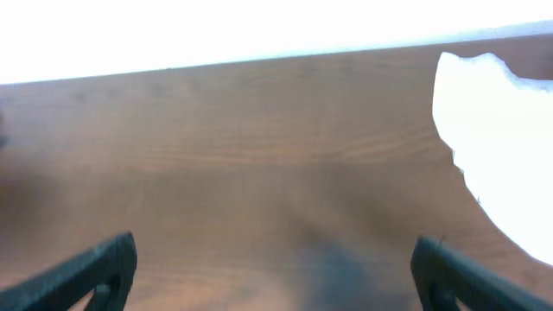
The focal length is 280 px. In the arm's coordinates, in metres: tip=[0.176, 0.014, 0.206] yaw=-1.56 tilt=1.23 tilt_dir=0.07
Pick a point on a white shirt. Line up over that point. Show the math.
White shirt: at (500, 148)
Spot straight below the gripper: below the picture
Offset right in the picture ≈ 0.264 m
Offset up in the picture ≈ 0.221 m
Picture right, in the arm's axes = (cos(yaw), sin(yaw)) = (cos(-1.56), sin(-1.56)) = (0.011, -1.000)
Picture up, in the arm's axes = (-sin(yaw), cos(yaw)) = (1.000, 0.011)
Move = offset right · picture right + offset up · picture up = 0.264 · (0.011, -1.000) + 0.221 · (1.000, 0.011) = (0.224, -0.262) m
Goal = tip + move = (0.176, 0.014) + (0.224, -0.262) = (0.400, -0.248) m
Length of the move = √(0.224² + (-0.262)²) = 0.345 m
Lined up already (within 0.02 m)? 0.345 ≥ 0.02, so no
